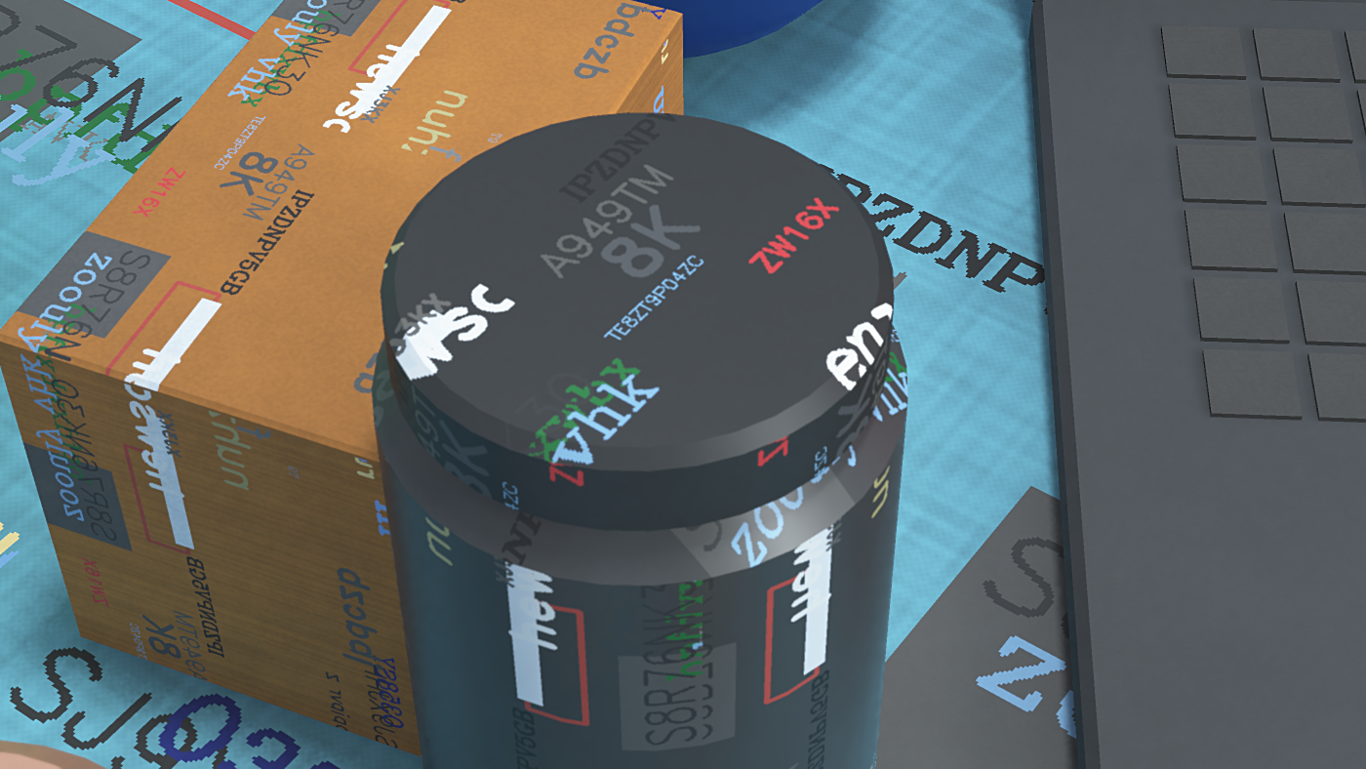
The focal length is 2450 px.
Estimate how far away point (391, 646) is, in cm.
38.0
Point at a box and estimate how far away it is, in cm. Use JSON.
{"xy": [274, 335], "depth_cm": 36.4}
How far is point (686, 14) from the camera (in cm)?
48.2
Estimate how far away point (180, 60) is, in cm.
52.6
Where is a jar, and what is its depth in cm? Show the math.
Position in the image: (642, 453)
Opposite edges: (377, 440), (903, 440)
Span in pixels = 903 - 377 = 526 px
Physical span: about 6.8 cm
Depth = focal length * physical span / span in pixels = 2450 * 6.8 / 526 = 31.7 cm
